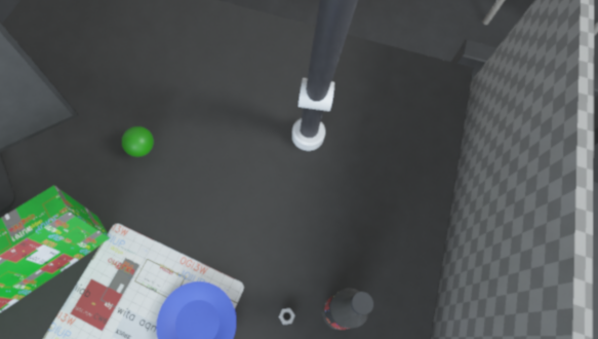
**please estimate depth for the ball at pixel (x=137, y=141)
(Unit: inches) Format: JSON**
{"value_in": 33.5}

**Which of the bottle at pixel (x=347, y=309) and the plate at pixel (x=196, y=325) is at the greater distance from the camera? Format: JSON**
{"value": "plate"}

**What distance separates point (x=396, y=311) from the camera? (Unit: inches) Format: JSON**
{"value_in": 32.5}

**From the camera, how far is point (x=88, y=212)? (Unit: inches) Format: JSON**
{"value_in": 31.1}

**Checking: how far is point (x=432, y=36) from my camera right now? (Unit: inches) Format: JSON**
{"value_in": 79.6}

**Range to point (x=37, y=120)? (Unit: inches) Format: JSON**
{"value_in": 30.8}

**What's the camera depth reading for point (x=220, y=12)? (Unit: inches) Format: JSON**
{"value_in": 42.3}

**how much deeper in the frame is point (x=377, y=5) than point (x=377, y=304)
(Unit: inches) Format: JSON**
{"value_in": 49.2}

